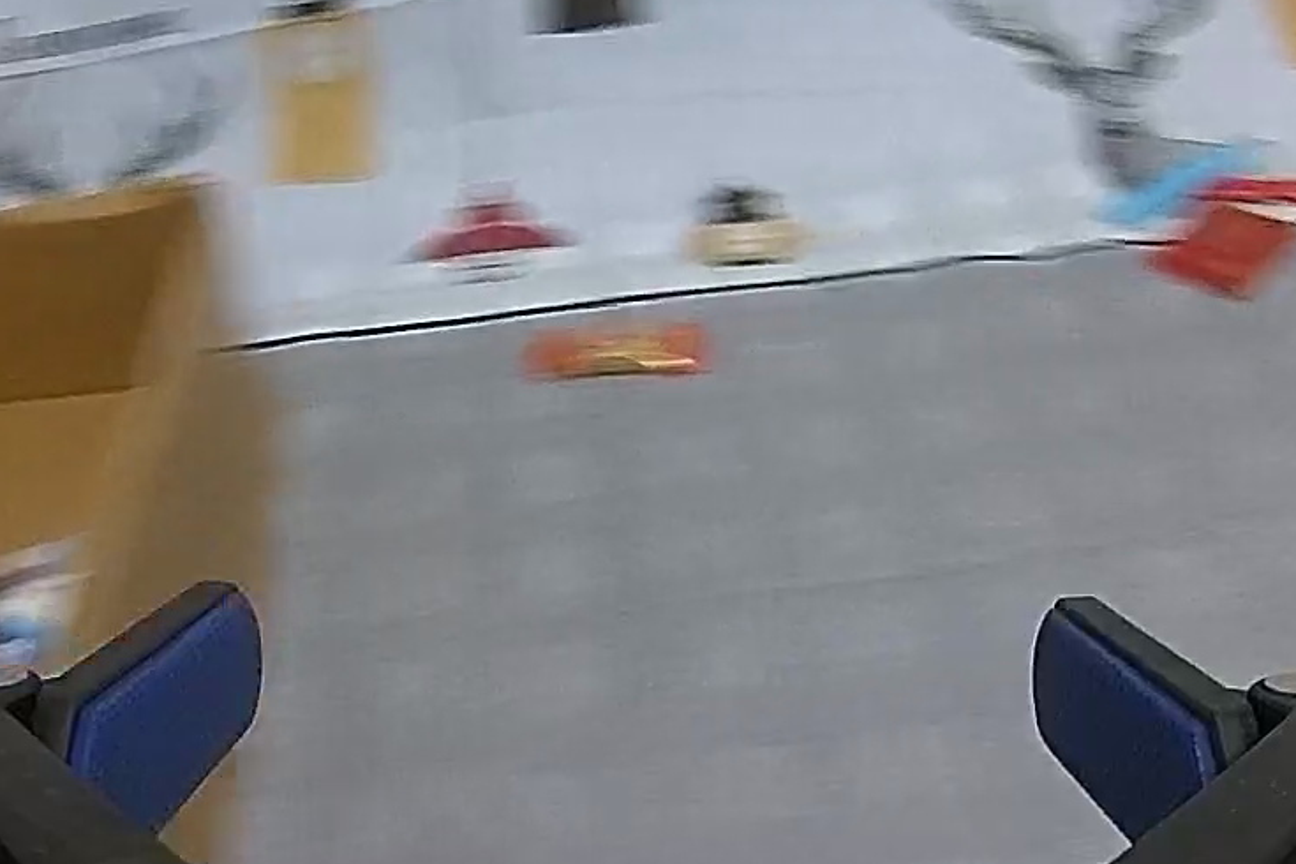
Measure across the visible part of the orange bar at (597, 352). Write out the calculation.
Actual size ≈ 8.9 cm
Edges: (522, 356), (707, 347)
Size in the image = √((707 - 522)² + (356 - 347)²) = 185 px
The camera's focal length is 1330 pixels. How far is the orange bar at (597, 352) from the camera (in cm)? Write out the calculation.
Distance from the camera = focal length × actual size / size in the image = 1330 × 8.9 / 185 = 64.0 cm
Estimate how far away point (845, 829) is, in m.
0.396
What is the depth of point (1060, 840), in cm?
37.8
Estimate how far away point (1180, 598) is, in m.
0.455
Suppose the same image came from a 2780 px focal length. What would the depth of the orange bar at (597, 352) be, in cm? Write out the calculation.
Distance from the camera = focal length × actual size / size in the image = 2780 × 8.9 / 185 = 133.7 cm
